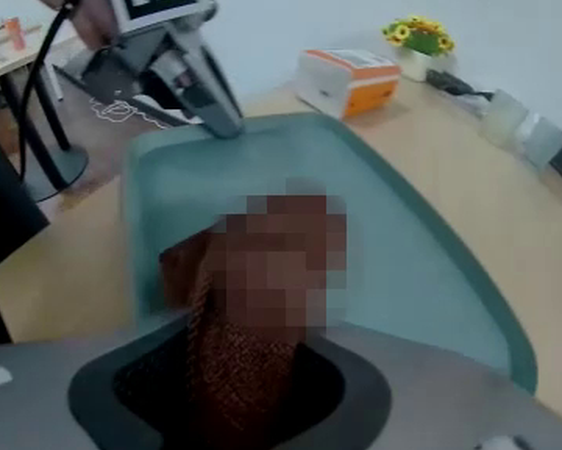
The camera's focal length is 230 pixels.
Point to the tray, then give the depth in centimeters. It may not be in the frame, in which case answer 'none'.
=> (411,252), 18 cm
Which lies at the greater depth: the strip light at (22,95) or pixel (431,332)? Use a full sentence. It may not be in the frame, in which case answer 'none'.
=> none
